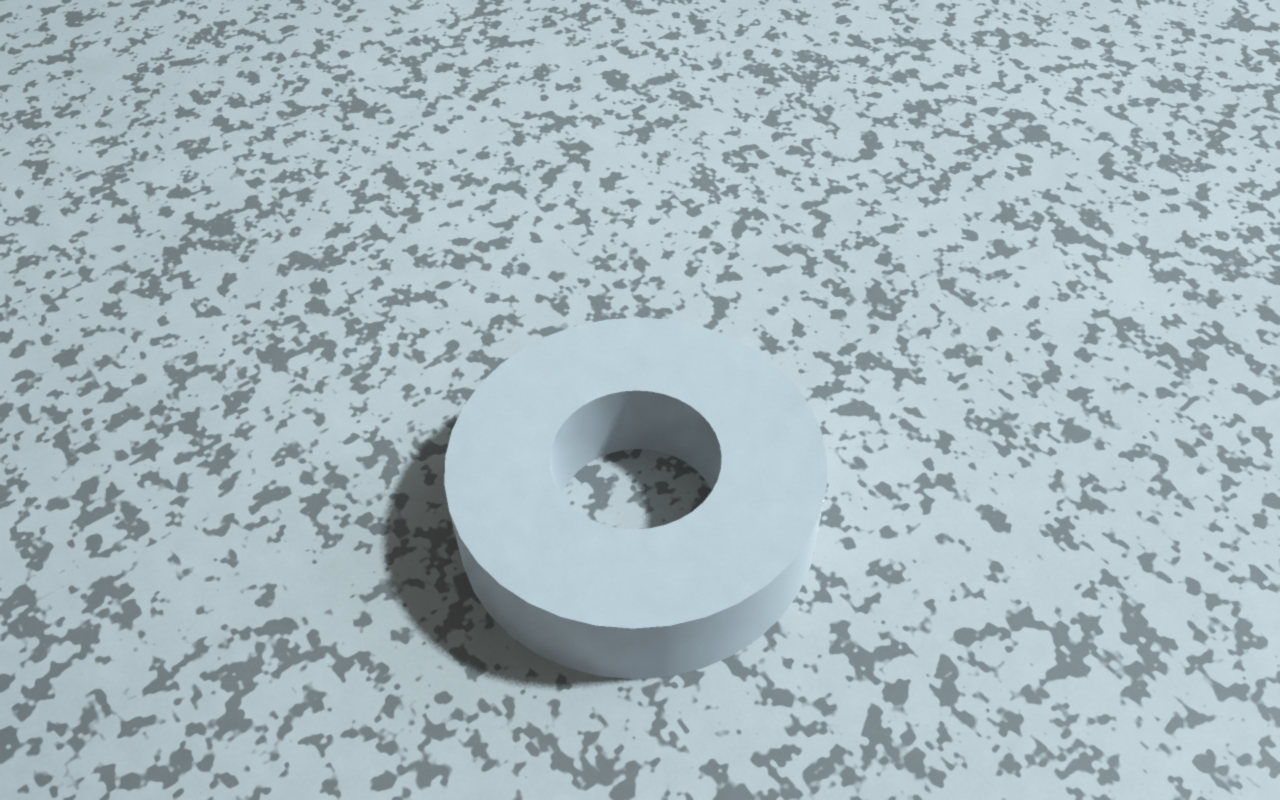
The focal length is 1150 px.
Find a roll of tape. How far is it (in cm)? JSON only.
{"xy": [636, 576], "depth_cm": 19.7}
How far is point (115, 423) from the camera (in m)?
0.244
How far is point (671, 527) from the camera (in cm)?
20.3
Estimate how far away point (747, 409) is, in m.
0.220
